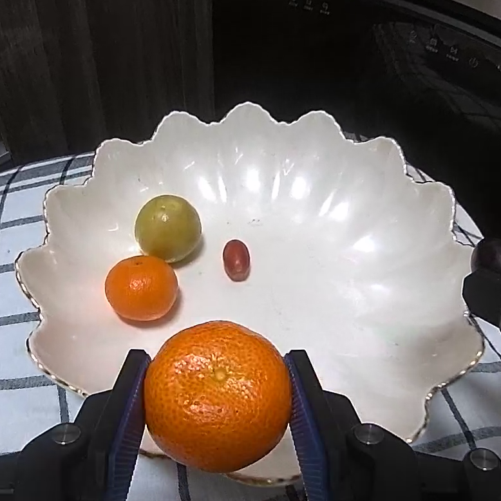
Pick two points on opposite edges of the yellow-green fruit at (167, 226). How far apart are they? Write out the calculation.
Physical size ≈ 4.5 cm
Opposite edges: (138, 216), (199, 238)
Apparent size = sqrt((199 - 138)^2 + (238 - 216)^2) = 65 px
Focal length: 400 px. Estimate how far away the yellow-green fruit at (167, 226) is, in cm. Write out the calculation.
Depth = focal length * physical size / apparent size = 400 * 4.5 / 65 = 27.7 cm
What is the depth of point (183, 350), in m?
0.10
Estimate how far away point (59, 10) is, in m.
0.46
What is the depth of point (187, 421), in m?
0.09
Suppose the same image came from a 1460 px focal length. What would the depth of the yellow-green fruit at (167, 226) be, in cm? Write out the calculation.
Depth = focal length * physical size / apparent size = 1460 * 4.5 / 65 = 101.1 cm
